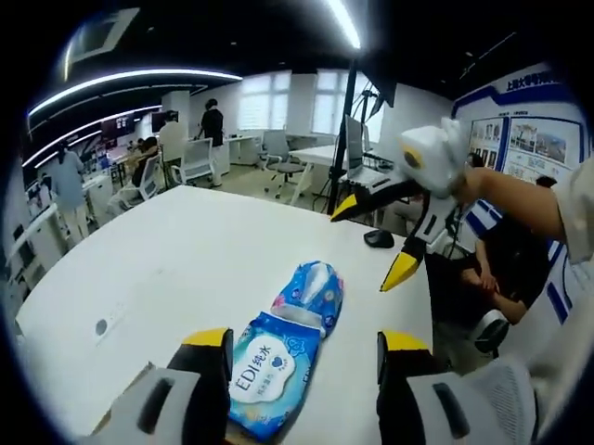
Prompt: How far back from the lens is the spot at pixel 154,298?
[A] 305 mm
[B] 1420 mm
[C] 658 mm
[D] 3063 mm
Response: A

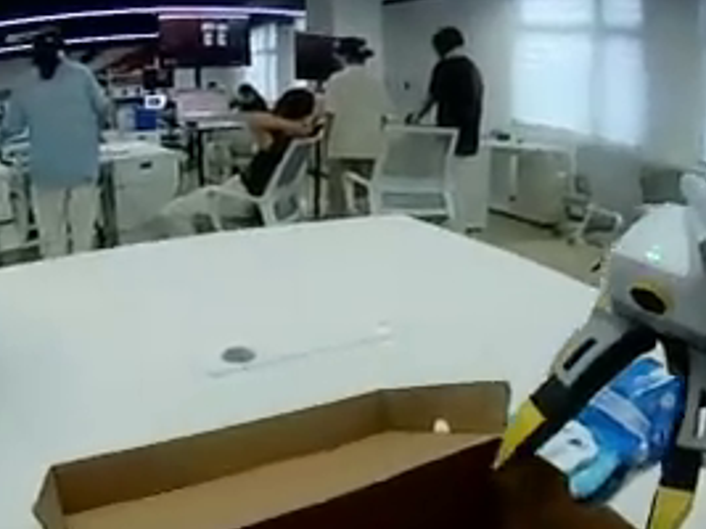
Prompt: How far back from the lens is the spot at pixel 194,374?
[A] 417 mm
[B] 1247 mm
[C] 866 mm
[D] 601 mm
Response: D

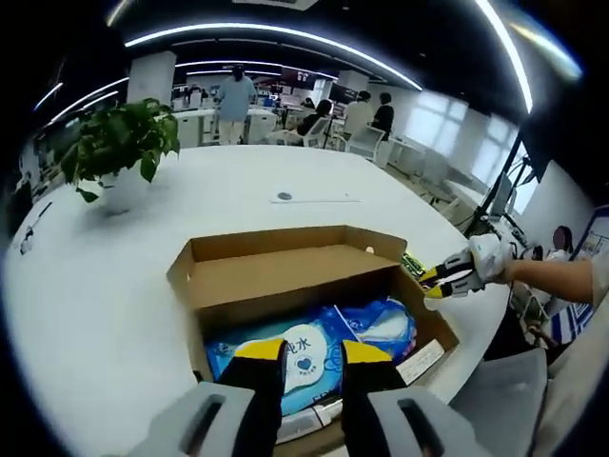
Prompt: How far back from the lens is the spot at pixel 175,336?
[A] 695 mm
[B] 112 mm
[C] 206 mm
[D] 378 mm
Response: C

